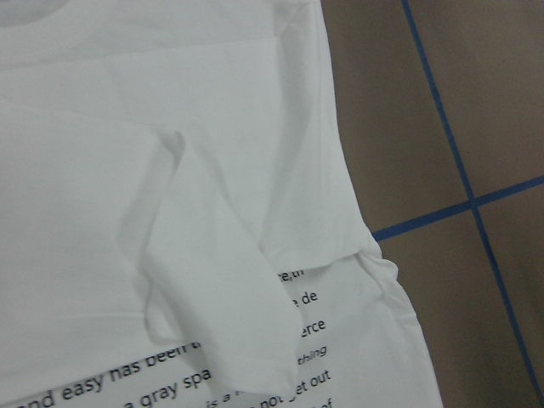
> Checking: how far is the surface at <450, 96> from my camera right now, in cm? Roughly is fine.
46 cm
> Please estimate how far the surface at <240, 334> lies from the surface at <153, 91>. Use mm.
195 mm
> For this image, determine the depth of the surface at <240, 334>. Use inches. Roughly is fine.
11 in
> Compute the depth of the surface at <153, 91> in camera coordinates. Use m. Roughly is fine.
0.30 m
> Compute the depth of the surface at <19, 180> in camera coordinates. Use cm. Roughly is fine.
25 cm
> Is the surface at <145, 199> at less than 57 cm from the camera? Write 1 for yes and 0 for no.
1
